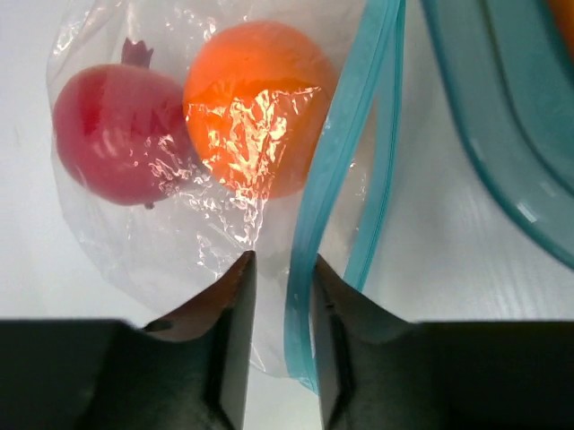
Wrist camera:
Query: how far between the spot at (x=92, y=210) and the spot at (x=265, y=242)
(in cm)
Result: The distance is about 15.3 cm.
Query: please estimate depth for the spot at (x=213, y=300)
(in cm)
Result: It's about 9.2 cm away.
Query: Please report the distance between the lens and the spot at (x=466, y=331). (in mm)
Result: About 33 mm.
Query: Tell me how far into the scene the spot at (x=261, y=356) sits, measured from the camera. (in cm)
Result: That's 22.8 cm.
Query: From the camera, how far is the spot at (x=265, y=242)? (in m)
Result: It's roughly 0.211 m from the lens.
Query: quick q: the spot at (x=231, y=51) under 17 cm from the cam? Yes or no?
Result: Yes.
